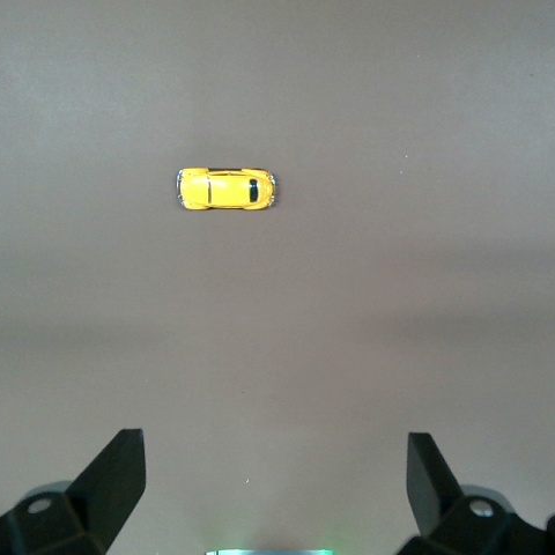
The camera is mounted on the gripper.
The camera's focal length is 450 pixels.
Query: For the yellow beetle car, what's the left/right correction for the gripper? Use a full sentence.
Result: The left-right offset of the yellow beetle car with respect to the end effector is 10.3 cm left.
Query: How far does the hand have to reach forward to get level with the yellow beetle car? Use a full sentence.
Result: Measured along the approach axis, the fingertips are short of the yellow beetle car by 35.6 cm.
